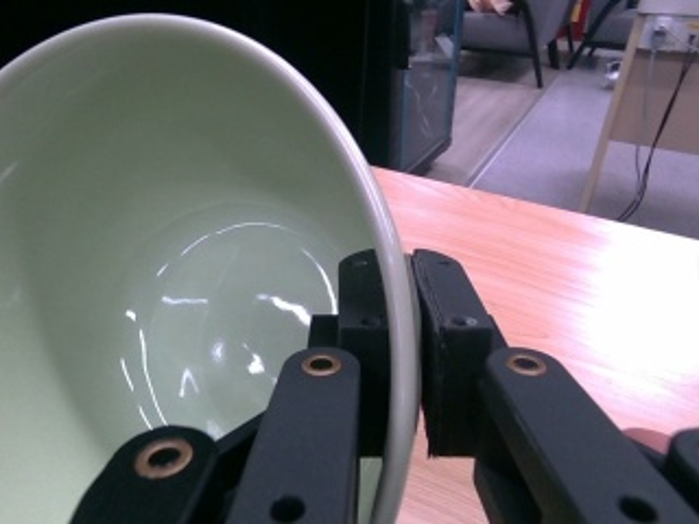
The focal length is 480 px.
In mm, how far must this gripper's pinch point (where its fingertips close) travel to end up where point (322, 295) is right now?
38

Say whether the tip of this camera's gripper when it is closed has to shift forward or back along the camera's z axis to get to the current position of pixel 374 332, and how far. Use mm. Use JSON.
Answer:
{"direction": "back", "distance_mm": 38}

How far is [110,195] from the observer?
14.4cm

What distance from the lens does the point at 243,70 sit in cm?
9.2

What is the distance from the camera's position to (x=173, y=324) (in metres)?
0.161

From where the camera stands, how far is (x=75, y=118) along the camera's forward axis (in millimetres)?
121

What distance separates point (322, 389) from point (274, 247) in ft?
0.292

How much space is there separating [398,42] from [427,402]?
1414 mm

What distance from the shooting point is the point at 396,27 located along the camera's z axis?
1296 mm

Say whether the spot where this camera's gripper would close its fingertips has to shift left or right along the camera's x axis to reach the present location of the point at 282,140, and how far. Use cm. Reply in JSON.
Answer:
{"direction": "left", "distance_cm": 2.6}

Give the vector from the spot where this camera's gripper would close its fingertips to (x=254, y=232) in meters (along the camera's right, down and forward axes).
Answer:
(-0.040, -0.016, 0.038)

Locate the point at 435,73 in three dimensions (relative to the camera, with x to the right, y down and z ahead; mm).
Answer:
(310, -678, 1695)

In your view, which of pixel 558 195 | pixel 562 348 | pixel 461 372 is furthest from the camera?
pixel 558 195

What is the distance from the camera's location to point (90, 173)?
13.7 centimetres

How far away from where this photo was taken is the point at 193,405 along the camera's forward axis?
159 mm

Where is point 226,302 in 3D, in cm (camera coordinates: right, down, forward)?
(-4.1, 1.3, 15.8)

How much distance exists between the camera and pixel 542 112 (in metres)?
2.577

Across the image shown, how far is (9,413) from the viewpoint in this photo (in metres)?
0.133

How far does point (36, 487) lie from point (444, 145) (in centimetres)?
197.9

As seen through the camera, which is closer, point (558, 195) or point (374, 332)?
point (374, 332)

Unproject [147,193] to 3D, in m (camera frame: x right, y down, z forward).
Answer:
(-0.062, -0.021, 0.148)

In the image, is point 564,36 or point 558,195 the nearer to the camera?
point 558,195

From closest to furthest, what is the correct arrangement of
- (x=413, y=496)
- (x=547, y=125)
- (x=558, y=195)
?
(x=413, y=496) → (x=558, y=195) → (x=547, y=125)

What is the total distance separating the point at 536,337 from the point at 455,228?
0.144 metres

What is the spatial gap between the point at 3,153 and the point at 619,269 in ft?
1.311

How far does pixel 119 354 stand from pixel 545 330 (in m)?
0.268

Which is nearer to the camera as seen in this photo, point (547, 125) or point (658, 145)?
point (658, 145)
